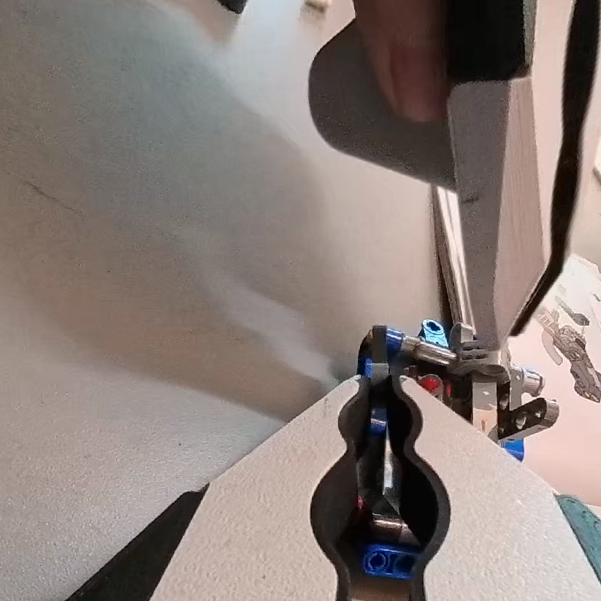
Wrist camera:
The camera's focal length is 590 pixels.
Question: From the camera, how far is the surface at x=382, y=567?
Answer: 14.0 centimeters

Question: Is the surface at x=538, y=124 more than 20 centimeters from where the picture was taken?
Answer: no

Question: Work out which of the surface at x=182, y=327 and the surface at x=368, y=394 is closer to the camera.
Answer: the surface at x=368, y=394

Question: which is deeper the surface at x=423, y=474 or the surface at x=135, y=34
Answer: the surface at x=135, y=34

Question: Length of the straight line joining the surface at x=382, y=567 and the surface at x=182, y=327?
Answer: 8.4 centimeters

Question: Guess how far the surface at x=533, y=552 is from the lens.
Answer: 7.4 centimeters

